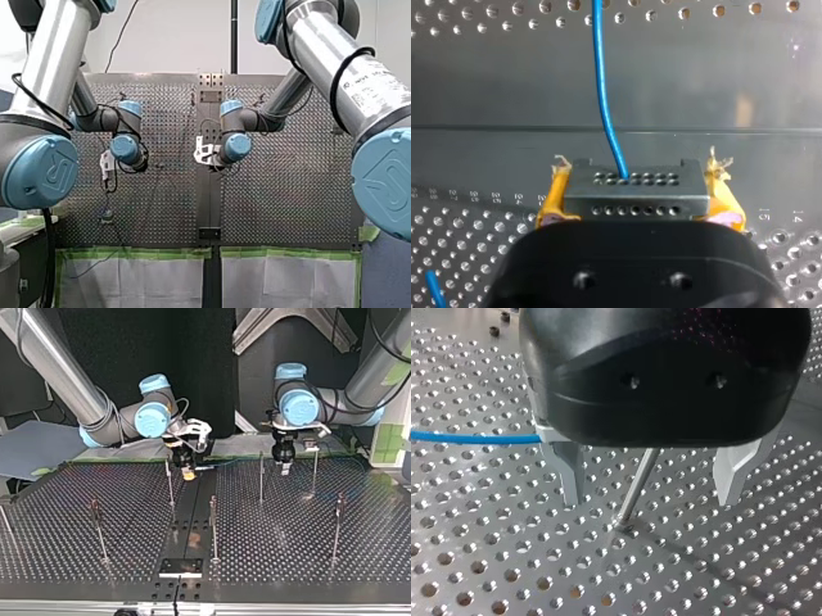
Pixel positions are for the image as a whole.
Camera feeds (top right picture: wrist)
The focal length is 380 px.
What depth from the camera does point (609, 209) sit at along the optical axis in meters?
0.11

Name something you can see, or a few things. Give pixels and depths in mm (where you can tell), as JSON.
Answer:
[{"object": "grey connector", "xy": [633, 192], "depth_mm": 111}, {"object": "blue cable", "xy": [604, 90]}]

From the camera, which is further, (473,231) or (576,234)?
(473,231)

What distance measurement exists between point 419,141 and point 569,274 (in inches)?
11.49

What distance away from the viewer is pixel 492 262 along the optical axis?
331 millimetres

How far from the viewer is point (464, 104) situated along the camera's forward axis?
0.980ft

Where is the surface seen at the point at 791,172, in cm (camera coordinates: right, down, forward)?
(11.0, 1.2, 23.7)

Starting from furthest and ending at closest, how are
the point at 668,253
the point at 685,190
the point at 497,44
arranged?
the point at 497,44 > the point at 685,190 > the point at 668,253

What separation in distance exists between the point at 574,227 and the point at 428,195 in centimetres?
29.0

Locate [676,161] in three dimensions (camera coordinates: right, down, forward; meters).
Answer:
(0.041, 0.005, 0.259)

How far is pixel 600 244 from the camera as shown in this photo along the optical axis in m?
0.08

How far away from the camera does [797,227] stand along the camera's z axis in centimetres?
24.3

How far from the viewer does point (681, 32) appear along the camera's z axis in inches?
9.34

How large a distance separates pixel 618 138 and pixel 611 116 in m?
0.02

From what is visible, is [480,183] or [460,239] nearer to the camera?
[480,183]

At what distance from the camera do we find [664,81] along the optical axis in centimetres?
24.8

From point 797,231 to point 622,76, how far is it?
153 millimetres

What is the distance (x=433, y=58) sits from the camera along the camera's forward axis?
296 millimetres
